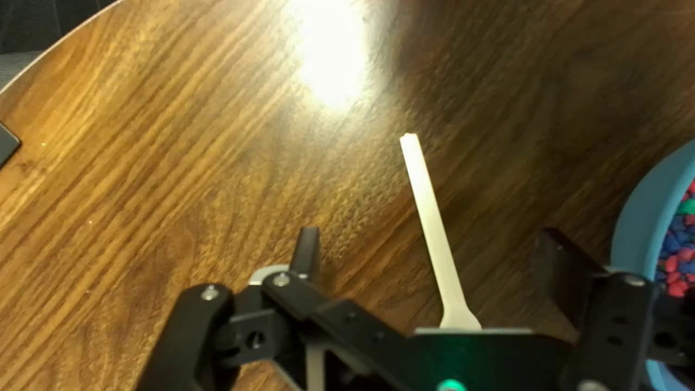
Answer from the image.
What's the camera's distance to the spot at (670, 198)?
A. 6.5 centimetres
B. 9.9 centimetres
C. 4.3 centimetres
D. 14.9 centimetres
D.
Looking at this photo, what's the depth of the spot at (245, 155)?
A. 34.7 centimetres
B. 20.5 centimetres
B.
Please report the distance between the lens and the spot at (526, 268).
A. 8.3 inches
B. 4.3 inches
A.
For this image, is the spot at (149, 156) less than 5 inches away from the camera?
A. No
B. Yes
A.
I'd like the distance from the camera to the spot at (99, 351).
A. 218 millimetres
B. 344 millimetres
A.
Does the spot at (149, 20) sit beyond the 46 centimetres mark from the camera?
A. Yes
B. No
B.
